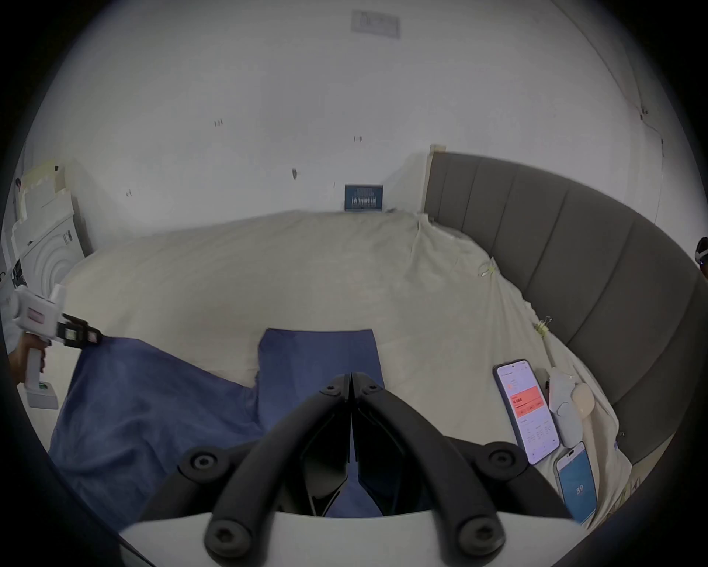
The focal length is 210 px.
depth reading for pixel (402, 203): 950 mm
depth reading for pixel (197, 436): 150 mm
depth reading for pixel (333, 132): 725 mm
depth reading for pixel (375, 380): 247 mm
depth reading for pixel (470, 364): 258 mm
